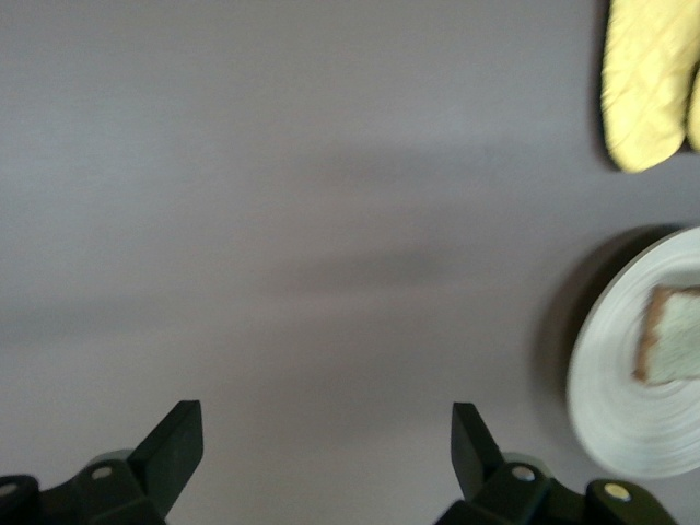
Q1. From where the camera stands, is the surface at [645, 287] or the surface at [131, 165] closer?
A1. Of the two, the surface at [645, 287] and the surface at [131, 165], the one nearest the camera is the surface at [131, 165].

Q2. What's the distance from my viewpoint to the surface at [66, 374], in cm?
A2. Judging by eye, the surface at [66, 374] is 35.7 centimeters from the camera.

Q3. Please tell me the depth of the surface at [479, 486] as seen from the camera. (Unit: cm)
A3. The surface at [479, 486] is at a depth of 11.6 centimeters.

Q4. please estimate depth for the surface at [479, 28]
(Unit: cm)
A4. The surface at [479, 28] sits 37.1 centimeters from the camera.

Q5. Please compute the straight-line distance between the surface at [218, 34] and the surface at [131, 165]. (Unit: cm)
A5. The straight-line distance between the surface at [218, 34] and the surface at [131, 165] is 12.3 centimeters.

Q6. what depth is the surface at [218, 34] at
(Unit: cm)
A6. The range from the camera to the surface at [218, 34] is 32.6 centimeters.

